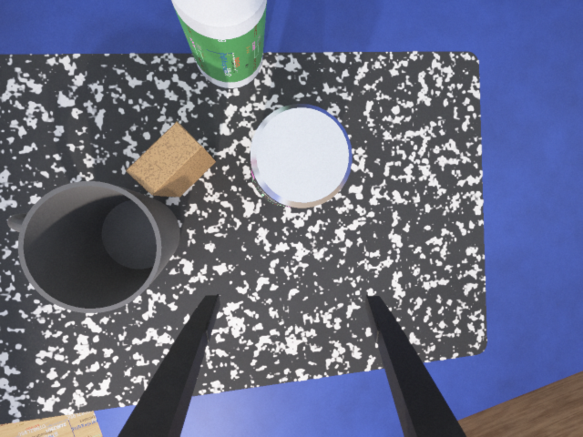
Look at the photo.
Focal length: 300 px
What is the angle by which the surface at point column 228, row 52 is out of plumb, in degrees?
0°

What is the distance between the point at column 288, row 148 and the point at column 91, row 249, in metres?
0.21 m

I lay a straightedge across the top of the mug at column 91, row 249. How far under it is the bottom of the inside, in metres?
0.09 m

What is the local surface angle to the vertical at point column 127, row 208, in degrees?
90°

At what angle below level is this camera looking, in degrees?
82°

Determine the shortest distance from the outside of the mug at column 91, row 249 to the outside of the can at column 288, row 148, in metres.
0.08 m

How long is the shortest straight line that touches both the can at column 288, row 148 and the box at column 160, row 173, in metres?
0.04 m

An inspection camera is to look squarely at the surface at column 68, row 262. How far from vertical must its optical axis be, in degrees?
85°

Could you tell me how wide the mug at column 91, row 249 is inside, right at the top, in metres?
0.09 m

